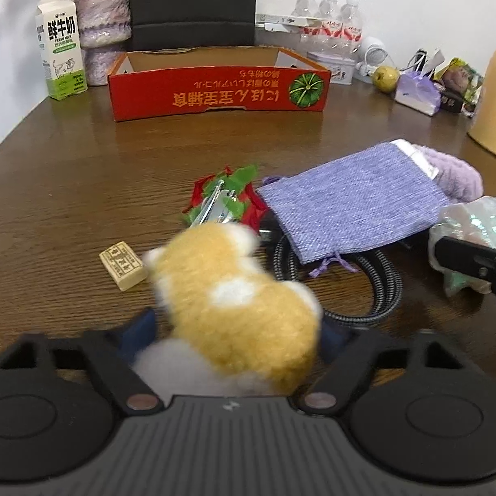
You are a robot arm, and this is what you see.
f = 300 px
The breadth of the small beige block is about 0.023m.
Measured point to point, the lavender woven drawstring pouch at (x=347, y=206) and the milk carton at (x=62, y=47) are 0.599m apart.
